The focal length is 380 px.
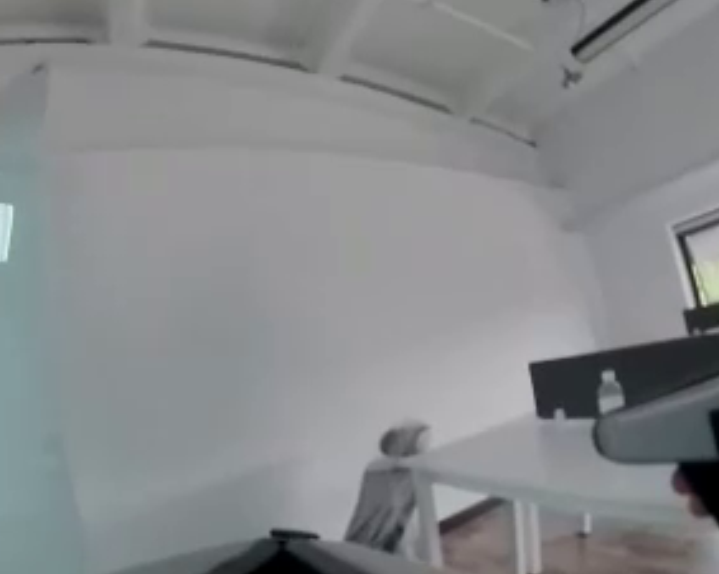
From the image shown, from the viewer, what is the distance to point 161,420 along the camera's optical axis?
1.36m

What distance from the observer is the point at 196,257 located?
5.414 ft

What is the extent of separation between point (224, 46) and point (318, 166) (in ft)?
3.69

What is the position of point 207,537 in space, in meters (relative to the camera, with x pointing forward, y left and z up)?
(1.311, 0.611, -1.071)

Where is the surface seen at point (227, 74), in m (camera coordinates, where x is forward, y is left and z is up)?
(2.238, 0.775, 1.392)

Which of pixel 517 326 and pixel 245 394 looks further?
pixel 517 326

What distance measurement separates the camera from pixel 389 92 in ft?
9.75

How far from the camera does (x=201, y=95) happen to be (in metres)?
2.12

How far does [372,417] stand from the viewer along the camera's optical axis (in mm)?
1914

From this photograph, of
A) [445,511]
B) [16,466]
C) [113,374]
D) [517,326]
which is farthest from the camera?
[517,326]

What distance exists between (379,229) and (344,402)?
40.17 inches

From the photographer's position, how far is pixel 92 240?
55.68 inches

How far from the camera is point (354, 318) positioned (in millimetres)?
2016

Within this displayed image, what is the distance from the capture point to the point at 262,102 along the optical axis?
7.662ft

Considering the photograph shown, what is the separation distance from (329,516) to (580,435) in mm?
1184

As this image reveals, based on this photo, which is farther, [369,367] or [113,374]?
[369,367]

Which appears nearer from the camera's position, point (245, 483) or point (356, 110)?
point (245, 483)

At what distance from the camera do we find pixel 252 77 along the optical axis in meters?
2.31

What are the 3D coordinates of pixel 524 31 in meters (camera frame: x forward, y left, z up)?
(2.628, -1.278, 1.878)

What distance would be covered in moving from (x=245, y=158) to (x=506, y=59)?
7.476 feet

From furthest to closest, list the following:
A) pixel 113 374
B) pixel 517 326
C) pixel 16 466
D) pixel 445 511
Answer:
pixel 517 326
pixel 445 511
pixel 113 374
pixel 16 466

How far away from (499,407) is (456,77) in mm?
2613

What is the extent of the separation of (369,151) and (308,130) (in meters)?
0.46
